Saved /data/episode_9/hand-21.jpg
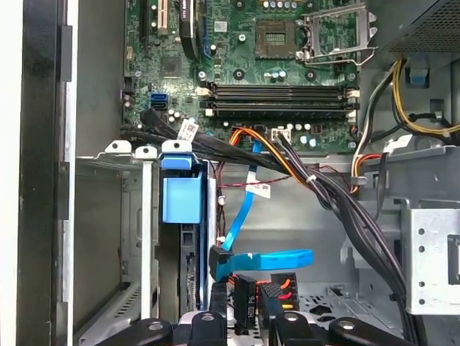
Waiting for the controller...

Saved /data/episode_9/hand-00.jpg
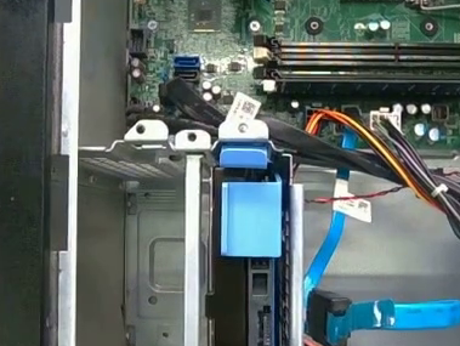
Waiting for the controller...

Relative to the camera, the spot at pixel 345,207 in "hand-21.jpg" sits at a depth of 245 millimeters.
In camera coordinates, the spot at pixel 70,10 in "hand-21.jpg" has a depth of 173 millimeters.
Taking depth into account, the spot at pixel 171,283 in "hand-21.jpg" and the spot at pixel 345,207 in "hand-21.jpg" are 145 millimeters apart.
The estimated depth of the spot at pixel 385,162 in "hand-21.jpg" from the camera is 260 millimeters.
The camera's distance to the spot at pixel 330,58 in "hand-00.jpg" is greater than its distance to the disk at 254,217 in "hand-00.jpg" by 137 millimeters.
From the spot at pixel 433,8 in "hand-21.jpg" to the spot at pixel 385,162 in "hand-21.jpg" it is 117 millimeters.
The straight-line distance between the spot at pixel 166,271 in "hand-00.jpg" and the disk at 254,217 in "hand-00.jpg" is 171 millimeters.
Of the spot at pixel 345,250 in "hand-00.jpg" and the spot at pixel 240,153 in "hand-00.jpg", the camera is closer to the spot at pixel 240,153 in "hand-00.jpg".
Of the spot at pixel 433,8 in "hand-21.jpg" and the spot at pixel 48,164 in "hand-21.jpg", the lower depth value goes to the spot at pixel 48,164 in "hand-21.jpg".
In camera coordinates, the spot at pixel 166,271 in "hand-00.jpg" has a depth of 324 millimeters.
